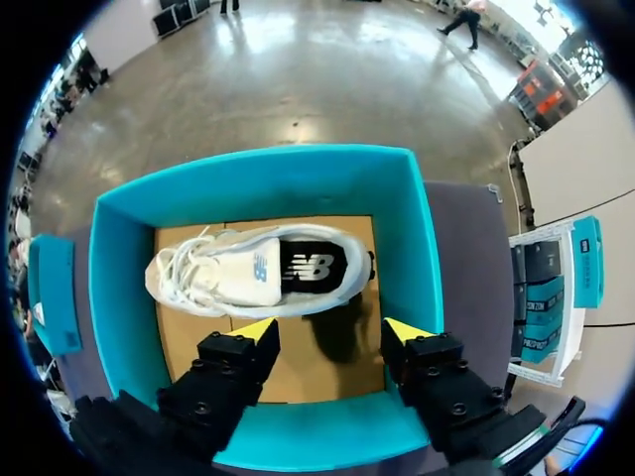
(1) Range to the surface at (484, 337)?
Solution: That's 28.7 cm.
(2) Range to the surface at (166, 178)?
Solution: That's 14.7 cm.
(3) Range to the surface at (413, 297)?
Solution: That's 18.4 cm.
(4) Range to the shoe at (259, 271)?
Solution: That's 17.8 cm.
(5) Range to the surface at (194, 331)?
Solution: That's 23.9 cm.
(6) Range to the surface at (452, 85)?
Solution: That's 157.5 cm.
